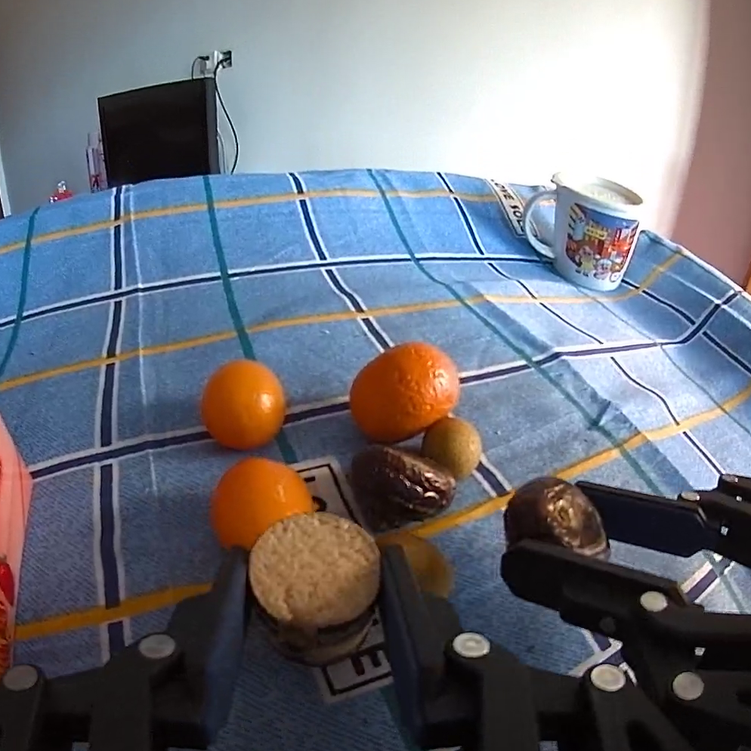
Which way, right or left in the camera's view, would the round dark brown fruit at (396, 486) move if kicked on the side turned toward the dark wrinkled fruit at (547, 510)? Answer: left
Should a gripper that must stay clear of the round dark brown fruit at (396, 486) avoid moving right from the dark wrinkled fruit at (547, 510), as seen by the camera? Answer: no
